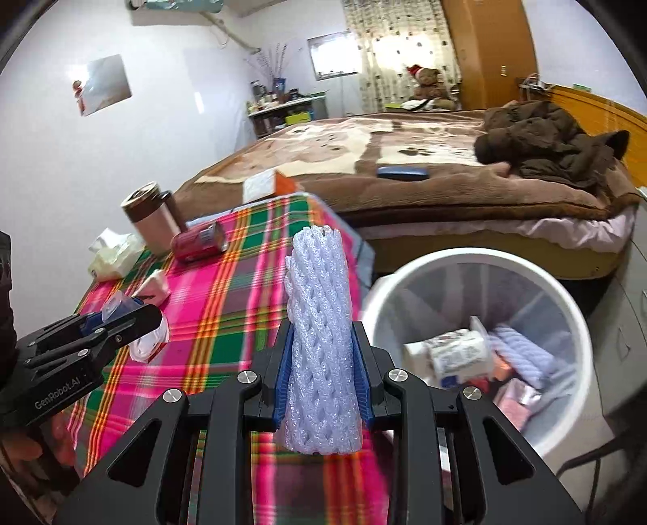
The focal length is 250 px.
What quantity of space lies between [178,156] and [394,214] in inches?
64.74

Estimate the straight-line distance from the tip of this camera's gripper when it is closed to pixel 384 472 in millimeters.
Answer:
139

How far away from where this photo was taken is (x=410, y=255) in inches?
22.37

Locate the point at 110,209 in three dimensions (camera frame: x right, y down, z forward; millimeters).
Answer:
(-1175, -342, 1029)

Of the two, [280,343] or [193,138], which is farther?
[193,138]

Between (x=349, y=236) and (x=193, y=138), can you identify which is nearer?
(x=349, y=236)

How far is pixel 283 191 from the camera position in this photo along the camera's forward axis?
518mm

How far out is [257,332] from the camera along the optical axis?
0.790ft

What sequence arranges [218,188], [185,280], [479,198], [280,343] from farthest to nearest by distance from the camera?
1. [218,188]
2. [479,198]
3. [185,280]
4. [280,343]

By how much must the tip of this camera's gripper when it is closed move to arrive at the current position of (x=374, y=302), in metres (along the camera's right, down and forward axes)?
(0.054, -0.006, 0.104)

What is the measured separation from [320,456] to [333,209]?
50.2 cm

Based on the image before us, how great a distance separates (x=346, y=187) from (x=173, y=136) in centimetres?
155.0

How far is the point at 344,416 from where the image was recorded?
83mm

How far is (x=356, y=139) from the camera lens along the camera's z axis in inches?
40.17

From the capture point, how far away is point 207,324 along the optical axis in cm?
26.4

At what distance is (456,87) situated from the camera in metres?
1.616

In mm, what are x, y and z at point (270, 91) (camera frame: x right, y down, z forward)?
(-508, -1960, 2205)

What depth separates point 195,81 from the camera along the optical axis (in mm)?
1421

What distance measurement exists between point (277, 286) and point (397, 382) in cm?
22.3

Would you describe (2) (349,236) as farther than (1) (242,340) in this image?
Yes

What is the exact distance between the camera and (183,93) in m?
1.352

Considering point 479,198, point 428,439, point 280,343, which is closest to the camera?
point 428,439

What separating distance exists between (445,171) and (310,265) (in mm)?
657

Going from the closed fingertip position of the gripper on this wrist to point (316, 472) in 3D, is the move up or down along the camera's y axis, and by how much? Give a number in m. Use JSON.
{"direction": "down", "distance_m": 0.102}

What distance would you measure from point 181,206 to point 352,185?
22.28 inches

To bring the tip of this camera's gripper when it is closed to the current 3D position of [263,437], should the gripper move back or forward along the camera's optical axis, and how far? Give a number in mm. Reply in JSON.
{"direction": "forward", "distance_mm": 27}

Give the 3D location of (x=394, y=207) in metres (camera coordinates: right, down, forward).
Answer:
(0.168, -0.136, 0.517)
